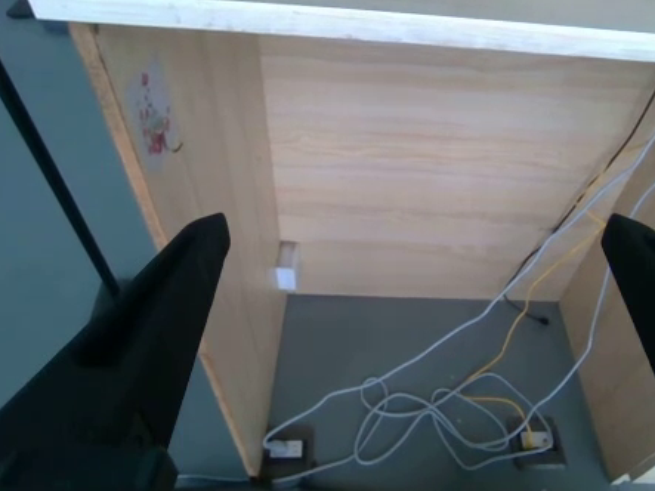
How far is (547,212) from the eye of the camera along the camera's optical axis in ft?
3.412

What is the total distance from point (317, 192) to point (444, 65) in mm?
363

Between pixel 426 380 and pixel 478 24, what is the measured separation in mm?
995

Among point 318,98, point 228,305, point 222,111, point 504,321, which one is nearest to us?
point 222,111

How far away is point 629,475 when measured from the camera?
948 mm

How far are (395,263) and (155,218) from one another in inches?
32.46

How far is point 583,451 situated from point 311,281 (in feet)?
2.401

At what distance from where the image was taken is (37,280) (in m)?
1.343

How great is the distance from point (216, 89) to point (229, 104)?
5.6 centimetres

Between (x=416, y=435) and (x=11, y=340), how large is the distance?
3.145 ft

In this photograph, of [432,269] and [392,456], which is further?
[432,269]

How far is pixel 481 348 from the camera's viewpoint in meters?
1.192

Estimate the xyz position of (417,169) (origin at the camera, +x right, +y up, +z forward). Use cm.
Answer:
(18.0, 15.0, 97.9)

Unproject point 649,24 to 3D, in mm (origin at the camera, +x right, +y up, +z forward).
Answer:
(186, 128, 272)

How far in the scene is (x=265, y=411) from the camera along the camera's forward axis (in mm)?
1050

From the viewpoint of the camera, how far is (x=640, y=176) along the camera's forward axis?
36.00 inches

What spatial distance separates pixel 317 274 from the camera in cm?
123.6

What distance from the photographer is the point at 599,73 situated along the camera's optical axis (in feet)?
2.648

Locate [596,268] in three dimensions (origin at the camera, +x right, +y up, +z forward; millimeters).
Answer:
(613, -52, 1081)

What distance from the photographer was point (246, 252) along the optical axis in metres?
0.799

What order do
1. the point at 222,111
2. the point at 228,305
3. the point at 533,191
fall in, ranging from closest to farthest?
the point at 222,111 < the point at 228,305 < the point at 533,191

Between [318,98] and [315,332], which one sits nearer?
[318,98]

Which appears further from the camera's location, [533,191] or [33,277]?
[33,277]
